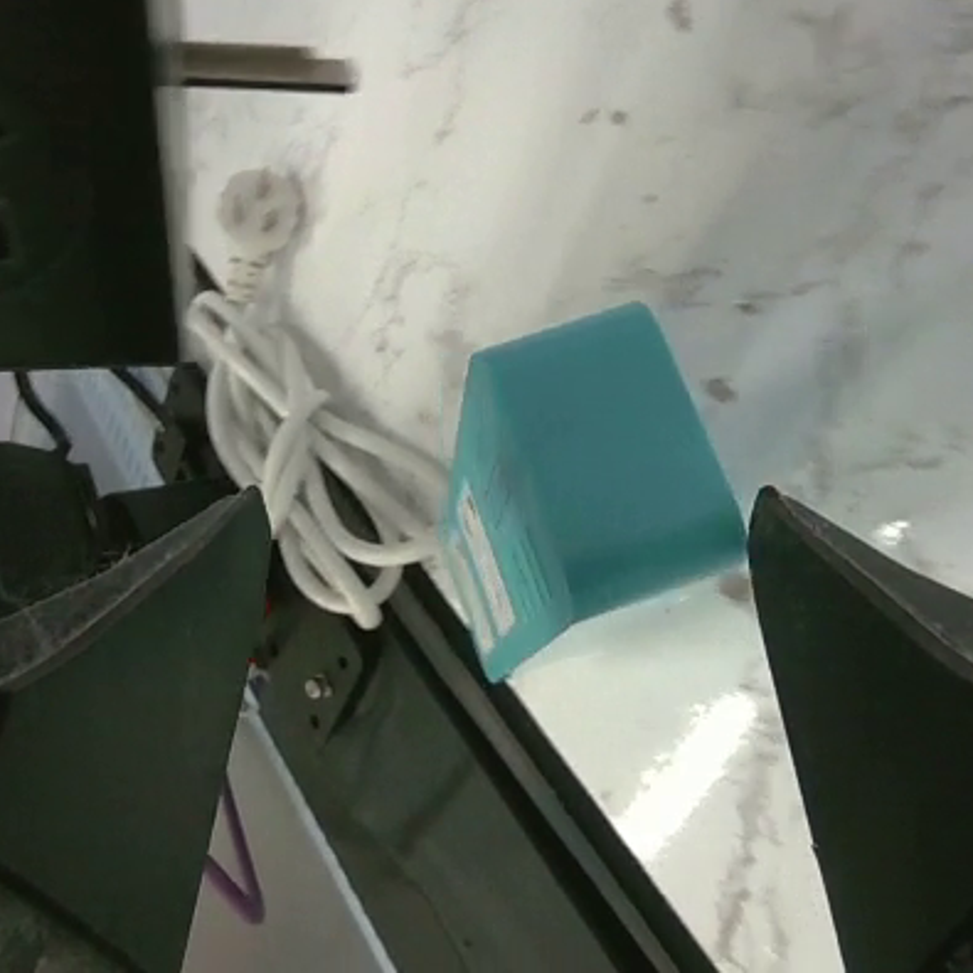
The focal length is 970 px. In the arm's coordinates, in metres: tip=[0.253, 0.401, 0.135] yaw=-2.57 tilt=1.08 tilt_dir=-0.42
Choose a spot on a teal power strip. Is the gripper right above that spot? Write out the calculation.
Teal power strip: pixel (585, 469)
Spot straight below the gripper: (555, 510)
Offset right in the picture ≈ 0.002 m
Offset up in the picture ≈ 0.006 m
Picture right, in the arm's axes = (cos(yaw), sin(yaw)) = (cos(-2.57), sin(-2.57)) = (-0.841, -0.541)
Picture up, in the arm's axes = (-sin(yaw), cos(yaw)) = (0.541, -0.841)
Move = offset right × picture right + offset up × picture up = 0.002 × (-0.841, -0.541) + 0.006 × (0.541, -0.841) = (0.002, -0.006) m
Target = tip + move = (0.253, 0.401) + (0.002, -0.006) = (0.255, 0.395) m
Length of the move = √(0.002² + (-0.006)²) = 0.006 m
Lined up (within 0.02 m)? 0.006 < 0.02, so yes
